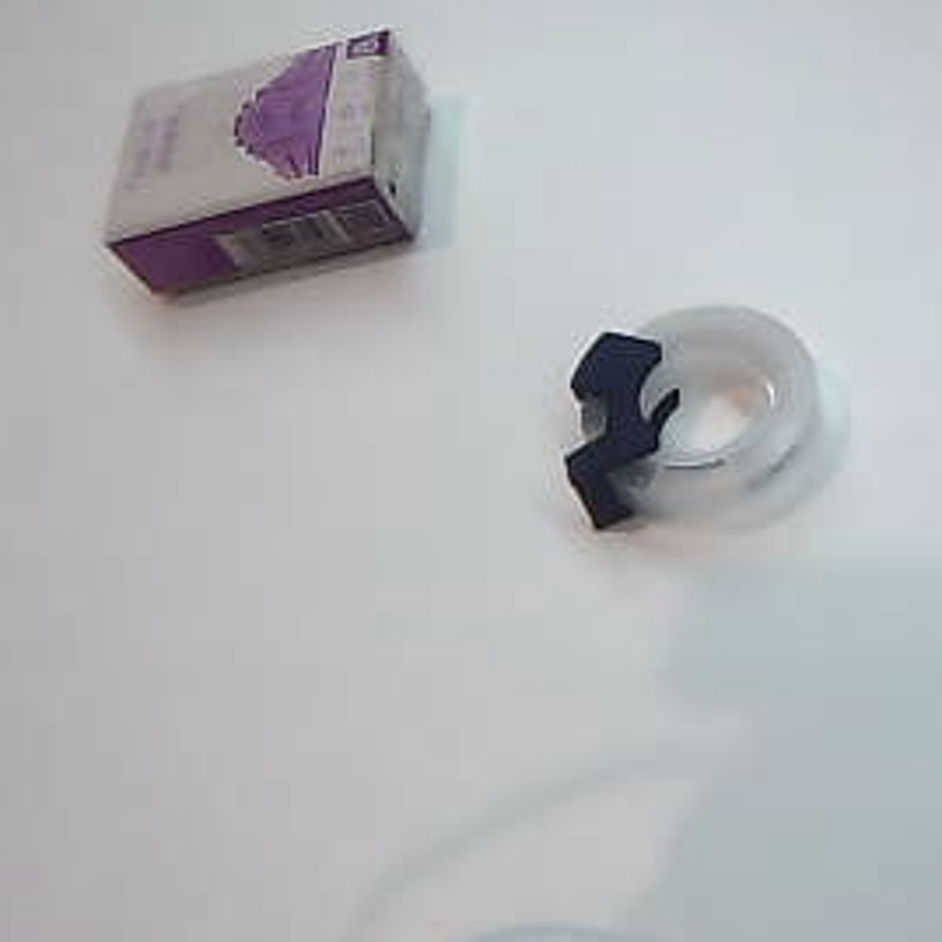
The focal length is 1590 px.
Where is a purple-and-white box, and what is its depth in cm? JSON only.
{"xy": [267, 166], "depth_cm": 39.2}
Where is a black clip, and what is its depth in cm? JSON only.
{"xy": [618, 362], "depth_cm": 33.3}
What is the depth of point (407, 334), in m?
0.383
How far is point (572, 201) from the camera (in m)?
0.391
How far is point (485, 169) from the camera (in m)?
0.409
